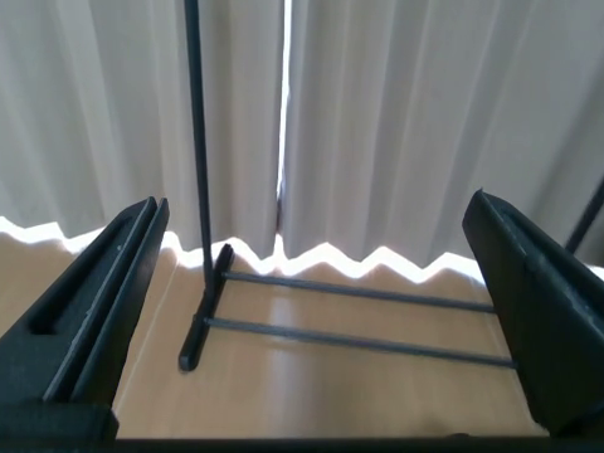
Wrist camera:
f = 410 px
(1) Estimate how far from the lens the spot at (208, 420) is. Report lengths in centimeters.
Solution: 79.2
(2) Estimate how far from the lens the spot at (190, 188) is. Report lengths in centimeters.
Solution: 102.6
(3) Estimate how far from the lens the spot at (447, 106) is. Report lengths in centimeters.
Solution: 88.1
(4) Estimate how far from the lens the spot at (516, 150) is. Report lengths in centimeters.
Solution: 94.6
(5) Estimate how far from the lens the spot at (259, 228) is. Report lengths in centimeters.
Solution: 109.5
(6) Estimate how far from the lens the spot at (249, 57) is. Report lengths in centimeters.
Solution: 84.7
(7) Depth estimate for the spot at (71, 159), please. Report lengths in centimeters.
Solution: 102.4
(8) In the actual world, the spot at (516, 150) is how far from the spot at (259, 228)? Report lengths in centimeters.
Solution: 63.9
